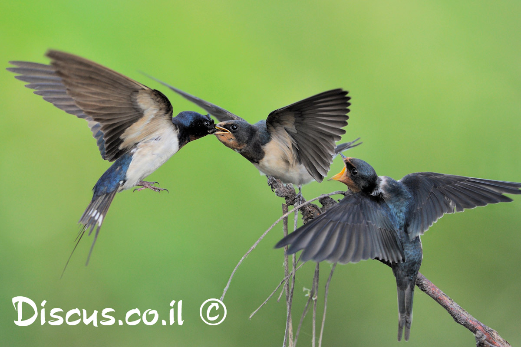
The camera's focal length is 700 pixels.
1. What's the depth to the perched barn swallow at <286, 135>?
57.8 cm
